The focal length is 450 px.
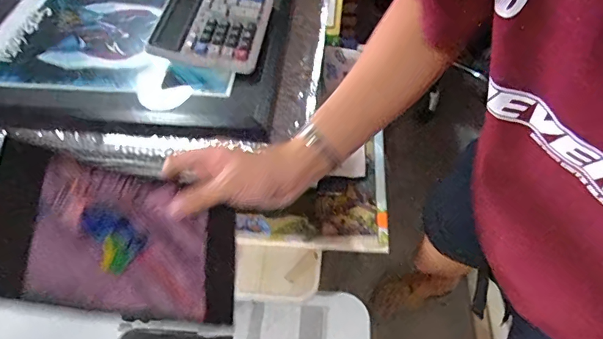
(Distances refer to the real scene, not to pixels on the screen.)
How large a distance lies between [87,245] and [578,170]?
15.13 inches

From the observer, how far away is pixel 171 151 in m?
0.66

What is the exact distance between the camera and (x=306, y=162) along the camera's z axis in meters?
0.44

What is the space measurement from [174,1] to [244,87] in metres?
0.20

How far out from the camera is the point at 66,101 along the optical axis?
66.6cm

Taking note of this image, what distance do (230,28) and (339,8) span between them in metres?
0.46

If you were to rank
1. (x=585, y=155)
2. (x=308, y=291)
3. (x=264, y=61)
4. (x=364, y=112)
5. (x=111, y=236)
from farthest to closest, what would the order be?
(x=264, y=61), (x=308, y=291), (x=364, y=112), (x=111, y=236), (x=585, y=155)

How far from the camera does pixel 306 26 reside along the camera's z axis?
2.623 ft

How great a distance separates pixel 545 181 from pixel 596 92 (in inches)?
4.18

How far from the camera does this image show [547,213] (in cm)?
40.6

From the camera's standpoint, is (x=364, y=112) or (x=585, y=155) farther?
(x=364, y=112)

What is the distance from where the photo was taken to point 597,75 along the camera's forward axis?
29.6 cm

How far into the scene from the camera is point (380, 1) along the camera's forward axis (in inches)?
71.38

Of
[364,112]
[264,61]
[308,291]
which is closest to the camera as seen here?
[364,112]

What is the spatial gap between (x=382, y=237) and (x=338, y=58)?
16.73 inches

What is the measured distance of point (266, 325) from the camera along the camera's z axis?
0.66m

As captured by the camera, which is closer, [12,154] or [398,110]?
[398,110]

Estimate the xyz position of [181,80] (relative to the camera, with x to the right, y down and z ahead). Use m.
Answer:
(-0.184, -0.135, 0.706)

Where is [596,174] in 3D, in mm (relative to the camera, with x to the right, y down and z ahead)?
(216, 4, 329)

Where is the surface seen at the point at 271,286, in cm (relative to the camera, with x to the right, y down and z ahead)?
(-4.1, 16.3, 62.3)

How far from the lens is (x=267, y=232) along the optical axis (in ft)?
2.17

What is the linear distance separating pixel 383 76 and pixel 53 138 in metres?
0.50
